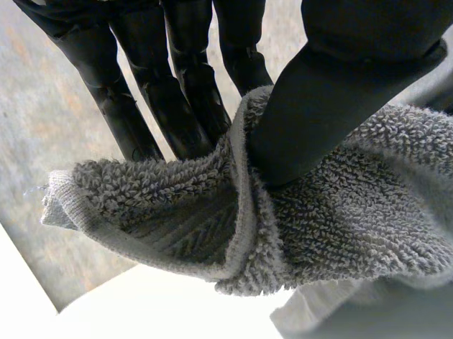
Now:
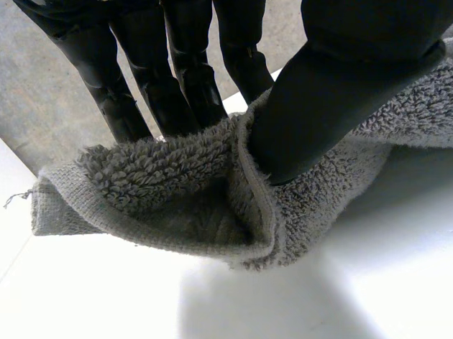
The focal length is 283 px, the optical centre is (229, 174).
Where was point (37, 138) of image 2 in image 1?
[53, 252]
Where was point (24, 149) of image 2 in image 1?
[39, 262]
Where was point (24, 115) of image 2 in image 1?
[45, 232]
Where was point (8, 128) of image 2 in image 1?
[28, 243]
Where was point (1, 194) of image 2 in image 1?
[9, 317]
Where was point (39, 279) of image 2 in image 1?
out of view
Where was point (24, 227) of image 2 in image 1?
out of view
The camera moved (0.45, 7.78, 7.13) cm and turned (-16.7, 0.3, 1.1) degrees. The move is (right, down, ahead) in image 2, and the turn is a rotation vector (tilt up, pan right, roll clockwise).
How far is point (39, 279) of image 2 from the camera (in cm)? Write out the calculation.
Match in image 1: out of view, so can't triangulate
Depth ≈ 37.9 cm
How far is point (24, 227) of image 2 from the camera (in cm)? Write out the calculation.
Match in image 1: out of view, so can't triangulate
Depth ≈ 53.1 cm
